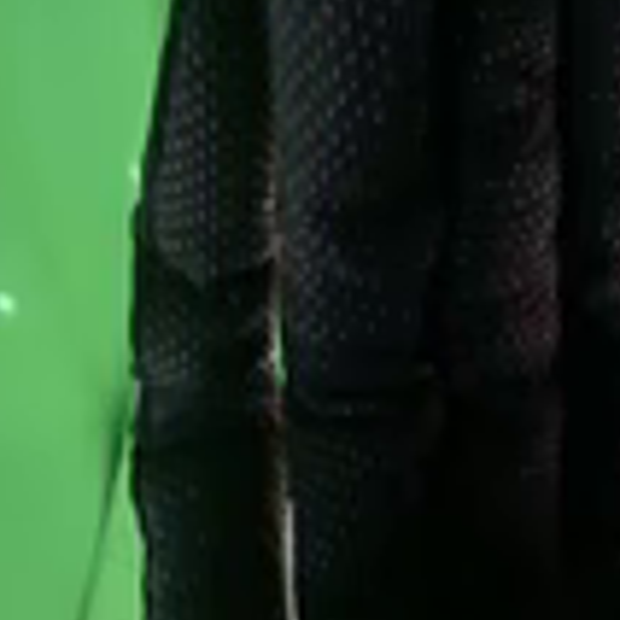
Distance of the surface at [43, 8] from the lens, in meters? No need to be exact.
1.01 meters
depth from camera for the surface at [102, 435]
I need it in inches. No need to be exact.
48 inches
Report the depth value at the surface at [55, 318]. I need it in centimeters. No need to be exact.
113 centimeters
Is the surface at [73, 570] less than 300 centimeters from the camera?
yes
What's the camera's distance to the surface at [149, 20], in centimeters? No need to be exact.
110 centimeters
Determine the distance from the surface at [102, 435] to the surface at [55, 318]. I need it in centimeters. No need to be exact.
15 centimeters
